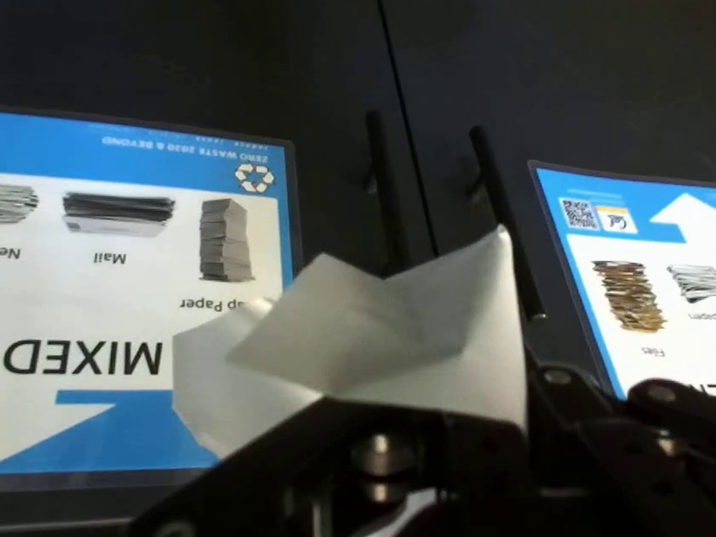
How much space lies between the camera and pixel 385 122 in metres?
0.47

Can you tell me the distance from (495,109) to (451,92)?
3.9cm

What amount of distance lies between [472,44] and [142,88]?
29.8cm

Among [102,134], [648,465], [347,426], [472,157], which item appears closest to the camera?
[648,465]

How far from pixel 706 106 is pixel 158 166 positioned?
52.5 cm

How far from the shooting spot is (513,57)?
572 millimetres

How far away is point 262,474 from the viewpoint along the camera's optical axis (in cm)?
9.5

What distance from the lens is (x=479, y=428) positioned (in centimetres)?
10.3

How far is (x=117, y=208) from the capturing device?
0.36m

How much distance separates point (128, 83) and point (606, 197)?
14.32 inches

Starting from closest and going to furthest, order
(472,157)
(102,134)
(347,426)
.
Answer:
(347,426) → (102,134) → (472,157)

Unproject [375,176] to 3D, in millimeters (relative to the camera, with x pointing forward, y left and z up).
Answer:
(408, -11, 60)

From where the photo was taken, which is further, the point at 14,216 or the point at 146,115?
the point at 146,115

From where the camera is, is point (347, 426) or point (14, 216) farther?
point (14, 216)

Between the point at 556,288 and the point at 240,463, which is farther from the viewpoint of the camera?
the point at 556,288

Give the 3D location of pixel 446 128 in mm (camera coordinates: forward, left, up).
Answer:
(487, -69, 109)

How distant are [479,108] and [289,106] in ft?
0.53

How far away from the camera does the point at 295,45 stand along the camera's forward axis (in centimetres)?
49.8

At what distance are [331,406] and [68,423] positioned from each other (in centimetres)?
22.0

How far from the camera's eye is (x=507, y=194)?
46.1cm

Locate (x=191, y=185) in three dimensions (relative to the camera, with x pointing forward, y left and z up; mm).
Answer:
(388, 103, 51)

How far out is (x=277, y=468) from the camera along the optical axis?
9.6cm

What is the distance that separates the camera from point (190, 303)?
34.1 cm
